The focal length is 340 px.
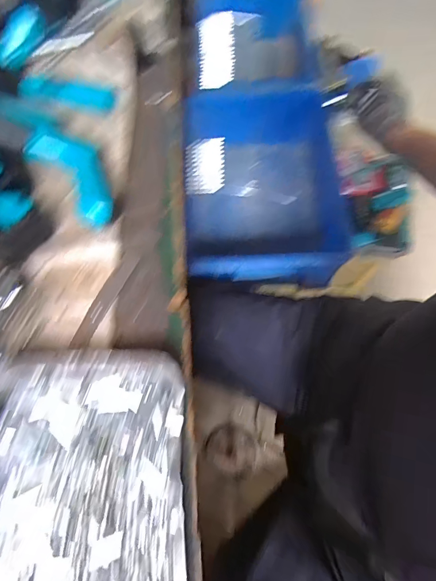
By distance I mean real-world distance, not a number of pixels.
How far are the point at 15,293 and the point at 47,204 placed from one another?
0.358ft

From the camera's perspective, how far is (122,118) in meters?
0.452

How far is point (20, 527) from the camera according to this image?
284 mm

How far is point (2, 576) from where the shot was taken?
0.270 m

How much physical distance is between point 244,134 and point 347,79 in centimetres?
28.9

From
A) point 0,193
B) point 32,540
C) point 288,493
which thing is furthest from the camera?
point 288,493

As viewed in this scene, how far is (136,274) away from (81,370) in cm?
11.9

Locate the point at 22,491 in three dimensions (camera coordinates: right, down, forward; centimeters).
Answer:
(-17.0, 17.5, 29.5)

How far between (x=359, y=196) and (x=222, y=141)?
0.332 meters

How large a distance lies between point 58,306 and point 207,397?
0.583 m

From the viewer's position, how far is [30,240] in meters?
0.383

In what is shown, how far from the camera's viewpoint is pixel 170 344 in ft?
1.165

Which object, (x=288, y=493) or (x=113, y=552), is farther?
(x=288, y=493)

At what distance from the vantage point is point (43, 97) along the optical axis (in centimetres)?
44.6

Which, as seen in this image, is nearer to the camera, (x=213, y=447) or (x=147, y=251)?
(x=147, y=251)

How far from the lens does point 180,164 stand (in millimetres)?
448

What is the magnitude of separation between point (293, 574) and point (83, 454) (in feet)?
0.940

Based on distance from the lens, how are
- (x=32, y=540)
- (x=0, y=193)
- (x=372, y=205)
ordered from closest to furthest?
(x=32, y=540) → (x=0, y=193) → (x=372, y=205)

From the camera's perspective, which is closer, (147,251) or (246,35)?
(147,251)

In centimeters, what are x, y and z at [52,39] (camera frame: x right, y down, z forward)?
(-23.5, -35.7, 48.1)

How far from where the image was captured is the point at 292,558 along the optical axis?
0.397 m

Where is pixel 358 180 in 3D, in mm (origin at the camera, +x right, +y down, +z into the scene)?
(302, -237, 726)

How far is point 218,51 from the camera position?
0.867m
